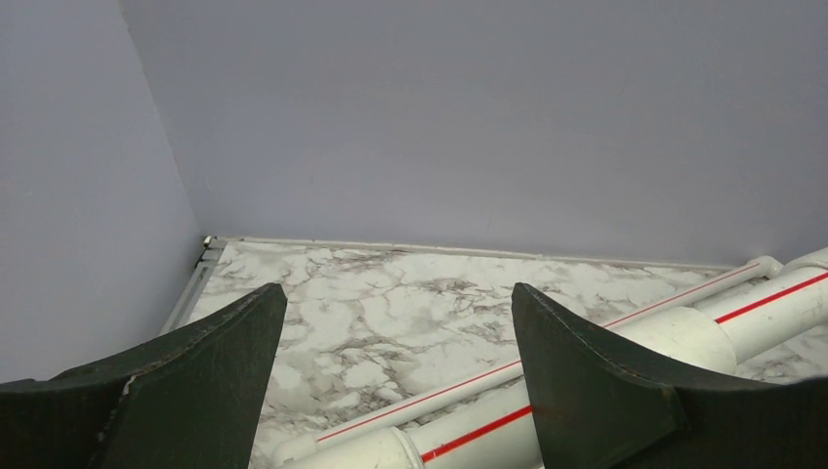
* **the pipe at (418, 405) forward distance from tips along the gripper's axis:** 9 cm
